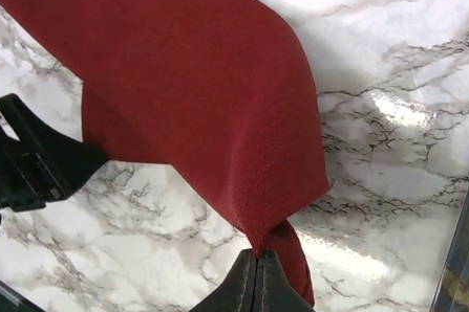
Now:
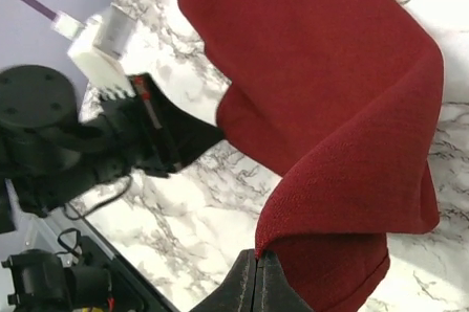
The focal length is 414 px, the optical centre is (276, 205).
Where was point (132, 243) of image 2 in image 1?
[36, 285]
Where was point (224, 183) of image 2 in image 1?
[117, 207]
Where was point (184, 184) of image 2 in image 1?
[76, 214]
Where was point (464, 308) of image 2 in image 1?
[374, 301]
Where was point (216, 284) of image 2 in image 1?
out of view
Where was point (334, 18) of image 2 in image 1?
[192, 14]
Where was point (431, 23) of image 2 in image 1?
[293, 9]
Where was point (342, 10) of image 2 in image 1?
[199, 5]
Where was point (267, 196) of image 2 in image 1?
[163, 215]
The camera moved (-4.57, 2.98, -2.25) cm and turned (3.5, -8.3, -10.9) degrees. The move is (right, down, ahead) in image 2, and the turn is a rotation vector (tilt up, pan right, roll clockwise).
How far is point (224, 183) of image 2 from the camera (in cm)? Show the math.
Same point in image 1: (117, 207)
Lens distortion: small
Without the rotation = (117, 207) rotated by (-3.5, 8.3, 10.9) degrees = (182, 208)
Shift in x = 182 - 224 = -42 px
Pixels from centre = 182 - 276 = -94 px
Depth = (focal length · move right - pixels from centre · move ahead) / shift = (414 · (-4.57) - (-94) · (-2.25)) / (-42) = (-1891.98 - 211.5) / (-42) = -2103.48 / (-42) = 50.1 cm
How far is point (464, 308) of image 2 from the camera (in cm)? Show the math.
Same point in image 1: (374, 301)
Lens distortion: small
Without the rotation = (374, 301) rotated by (-3.5, 8.3, 10.9) degrees = (418, 357)
Shift in y = 357 - 308 = 49 px
Pixels from centre = 357 - 205 = 152 px
Depth = (focal length · move down - pixels from centre · move ahead) / shift = (414 · 2.98 - 152 · (-2.25)) / 49 = (1233.72 - (-342)) / 49 = 1575.72 / 49 = 32.2 cm
